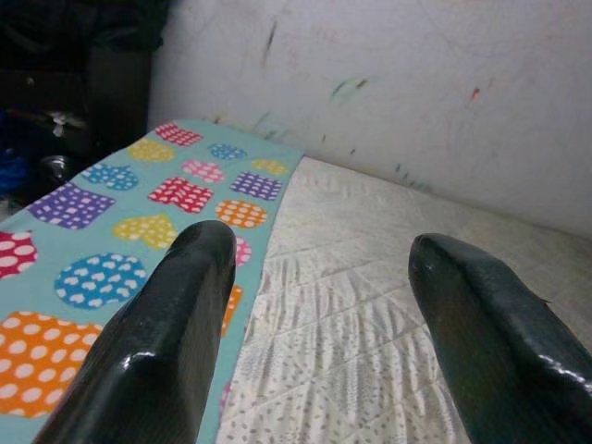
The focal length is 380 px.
Pixel (93,109) sits 108.5cm from the camera.
Pixel (67,347) appears at a camera distance of 50.2cm.
From the viewpoint of this photo, pixel (429,425) is 54.0cm away.
The camera sees pixel (356,341) at a depth of 65.0cm.
Checking pixel (510,274) against pixel (266,287), the farther from the camera turns out to be pixel (266,287).
